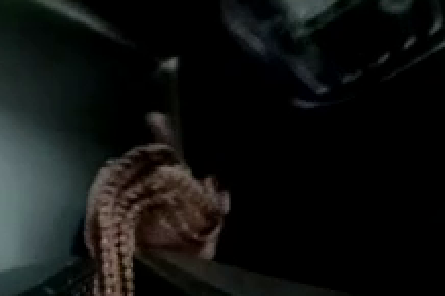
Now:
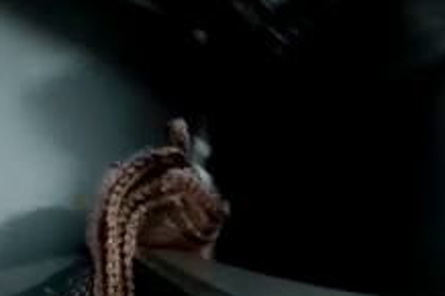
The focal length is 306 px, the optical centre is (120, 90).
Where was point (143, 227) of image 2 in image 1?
on the gripper
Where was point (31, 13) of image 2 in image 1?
out of view
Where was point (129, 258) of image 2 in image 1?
on the gripper
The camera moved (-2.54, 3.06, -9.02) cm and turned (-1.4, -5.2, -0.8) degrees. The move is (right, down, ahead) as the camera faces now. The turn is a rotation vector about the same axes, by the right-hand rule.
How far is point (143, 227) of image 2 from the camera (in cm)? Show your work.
Same point in image 1: it moves with the camera, so can't triangulate
Estimated depth ≈ 11.2 cm
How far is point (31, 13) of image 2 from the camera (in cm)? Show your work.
Same point in image 1: out of view, so can't triangulate
Estimated depth ≈ 20.1 cm
